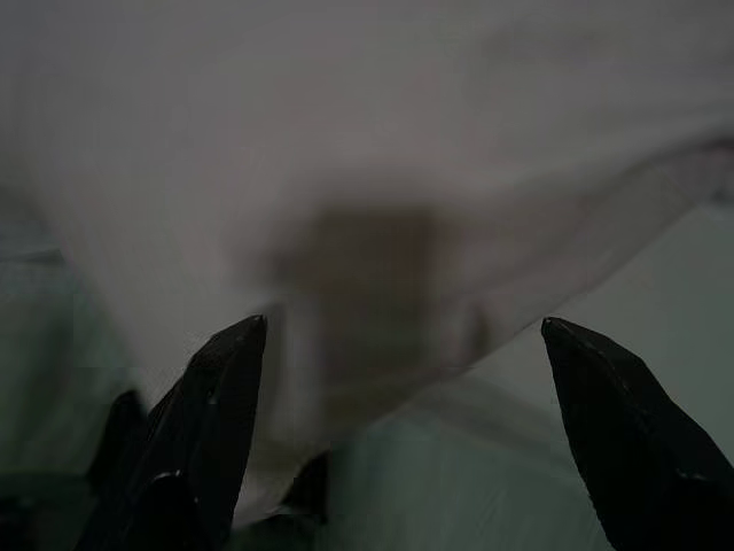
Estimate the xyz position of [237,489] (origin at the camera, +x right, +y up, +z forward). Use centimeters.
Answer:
(-2.6, -4.3, 9.1)

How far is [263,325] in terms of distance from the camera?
0.115 meters

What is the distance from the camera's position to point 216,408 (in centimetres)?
7.9

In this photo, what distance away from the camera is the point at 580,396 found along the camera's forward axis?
0.311ft

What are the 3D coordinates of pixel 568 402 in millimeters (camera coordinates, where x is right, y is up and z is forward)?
(43, -29, 100)

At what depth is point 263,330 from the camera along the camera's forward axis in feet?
0.376

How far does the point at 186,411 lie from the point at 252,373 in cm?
2.7

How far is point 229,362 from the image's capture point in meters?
0.088

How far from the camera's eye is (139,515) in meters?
0.063

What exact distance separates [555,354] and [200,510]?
0.079m

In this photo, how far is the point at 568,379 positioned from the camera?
10.0 cm

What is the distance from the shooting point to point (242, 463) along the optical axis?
92 millimetres

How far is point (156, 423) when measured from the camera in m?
0.075

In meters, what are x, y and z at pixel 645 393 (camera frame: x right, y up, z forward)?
(0.048, -0.021, 0.079)
